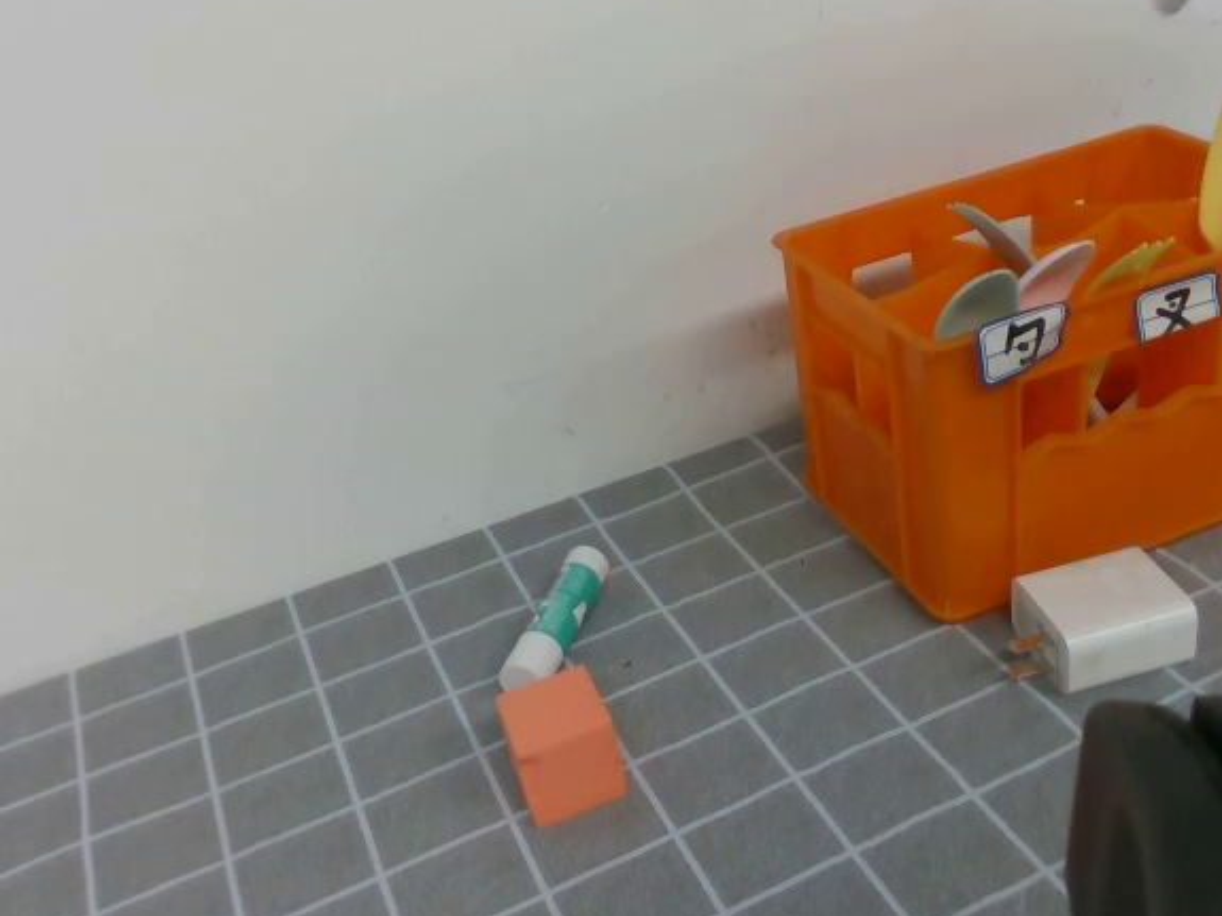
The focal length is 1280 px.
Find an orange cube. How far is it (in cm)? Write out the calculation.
Pixel: (555, 719)
Edge pixels: (541, 681), (586, 811)
Apparent span = √((586 − 541)² + (811 − 681)²) = 138 px
Real span ≈ 5.0 cm
Depth = focal length × real span / apparent span = 1280 × 5.0 / 138 = 46.4 cm
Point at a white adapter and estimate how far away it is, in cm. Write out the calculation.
Pixel: (1108, 617)
Edge pixels: (1017, 642), (1186, 597)
Apparent span = √((1186 − 1017)² + (642 − 597)²) = 175 px
Real span ≈ 6.4 cm
Depth = focal length × real span / apparent span = 1280 × 6.4 / 175 = 46.8 cm
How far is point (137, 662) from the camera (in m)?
0.590
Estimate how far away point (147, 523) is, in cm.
57.8
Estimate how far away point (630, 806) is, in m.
0.473
